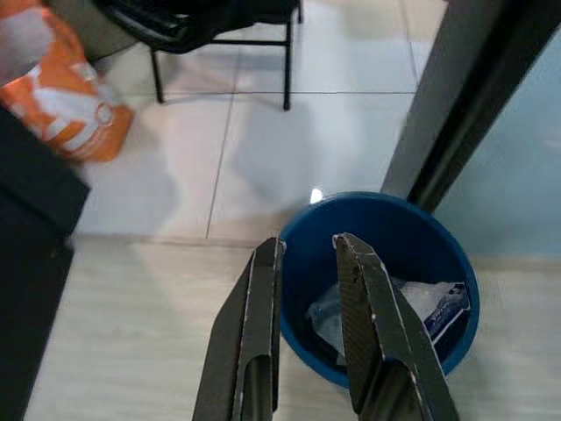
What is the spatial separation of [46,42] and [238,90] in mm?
521

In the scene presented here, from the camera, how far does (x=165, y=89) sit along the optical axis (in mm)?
1135

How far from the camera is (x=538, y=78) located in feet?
1.163

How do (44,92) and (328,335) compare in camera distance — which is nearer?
(328,335)

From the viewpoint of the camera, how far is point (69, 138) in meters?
0.891

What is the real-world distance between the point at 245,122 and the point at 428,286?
69.8cm

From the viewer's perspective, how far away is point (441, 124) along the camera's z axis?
503 millimetres

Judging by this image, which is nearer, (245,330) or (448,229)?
(245,330)

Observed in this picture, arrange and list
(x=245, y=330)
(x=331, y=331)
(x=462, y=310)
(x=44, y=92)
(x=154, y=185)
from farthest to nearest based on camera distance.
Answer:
(x=154, y=185) → (x=44, y=92) → (x=331, y=331) → (x=462, y=310) → (x=245, y=330)

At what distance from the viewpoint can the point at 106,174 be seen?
98.6 cm

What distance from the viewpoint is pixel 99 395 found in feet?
2.401

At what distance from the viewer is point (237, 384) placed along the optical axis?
0.063 m

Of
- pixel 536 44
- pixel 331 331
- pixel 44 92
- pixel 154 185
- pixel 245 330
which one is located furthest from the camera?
pixel 154 185

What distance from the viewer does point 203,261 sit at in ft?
2.815

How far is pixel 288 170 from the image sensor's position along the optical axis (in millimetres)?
970

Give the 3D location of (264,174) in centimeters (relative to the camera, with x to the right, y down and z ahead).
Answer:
(-5.5, -9.3, 96.8)

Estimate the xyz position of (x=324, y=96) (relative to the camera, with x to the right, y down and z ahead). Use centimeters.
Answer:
(12.2, -34.1, 108.4)

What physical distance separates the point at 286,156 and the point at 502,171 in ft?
1.908

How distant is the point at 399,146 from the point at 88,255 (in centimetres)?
77.6

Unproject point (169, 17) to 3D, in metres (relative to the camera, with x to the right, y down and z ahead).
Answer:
(-0.231, -0.384, 0.713)

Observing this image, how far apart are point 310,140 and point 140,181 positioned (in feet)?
1.582

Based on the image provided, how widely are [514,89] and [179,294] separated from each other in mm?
738

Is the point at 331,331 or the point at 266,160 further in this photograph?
the point at 266,160
